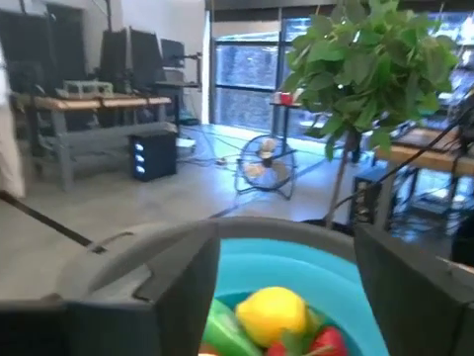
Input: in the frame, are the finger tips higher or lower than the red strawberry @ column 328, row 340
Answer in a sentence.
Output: The finger tips are higher in the frame.
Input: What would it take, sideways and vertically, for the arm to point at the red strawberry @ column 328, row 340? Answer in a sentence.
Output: Jog 3.1 centimetres to the right and 11.0 centimetres down.
